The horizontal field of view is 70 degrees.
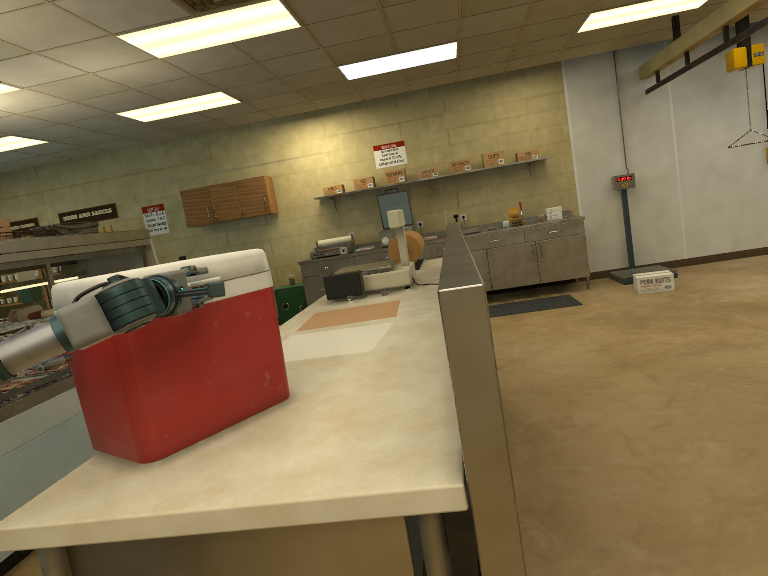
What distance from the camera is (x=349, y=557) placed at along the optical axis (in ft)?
2.685

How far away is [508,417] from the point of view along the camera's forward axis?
3142 millimetres

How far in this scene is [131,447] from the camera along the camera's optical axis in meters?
0.978

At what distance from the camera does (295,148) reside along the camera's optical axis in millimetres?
7381

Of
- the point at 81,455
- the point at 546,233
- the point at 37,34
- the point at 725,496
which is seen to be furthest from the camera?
the point at 546,233

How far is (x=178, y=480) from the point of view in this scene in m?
0.879

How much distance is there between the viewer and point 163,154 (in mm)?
7613

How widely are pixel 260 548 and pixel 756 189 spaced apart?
7.806 m

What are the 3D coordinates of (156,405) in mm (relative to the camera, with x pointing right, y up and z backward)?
(-405, -209, -972)

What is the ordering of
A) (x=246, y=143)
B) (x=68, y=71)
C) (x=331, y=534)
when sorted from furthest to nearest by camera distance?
(x=246, y=143) > (x=68, y=71) > (x=331, y=534)

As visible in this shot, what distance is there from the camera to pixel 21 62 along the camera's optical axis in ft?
13.186

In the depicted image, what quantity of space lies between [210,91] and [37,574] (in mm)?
4598

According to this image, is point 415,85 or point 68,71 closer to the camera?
point 68,71

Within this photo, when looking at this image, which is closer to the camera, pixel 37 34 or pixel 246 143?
pixel 37 34

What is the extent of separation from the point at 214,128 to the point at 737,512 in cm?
710.8

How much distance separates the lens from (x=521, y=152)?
679.9 centimetres

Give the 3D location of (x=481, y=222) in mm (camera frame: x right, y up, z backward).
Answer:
(1290, 867, -7228)

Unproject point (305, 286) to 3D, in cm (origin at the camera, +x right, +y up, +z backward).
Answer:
(-99.4, 1.9, -691.9)

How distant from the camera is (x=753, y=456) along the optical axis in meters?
2.302

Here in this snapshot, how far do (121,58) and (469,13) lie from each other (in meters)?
2.831

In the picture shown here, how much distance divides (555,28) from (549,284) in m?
3.154

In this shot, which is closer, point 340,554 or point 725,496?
point 340,554

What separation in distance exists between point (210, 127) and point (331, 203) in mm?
1878
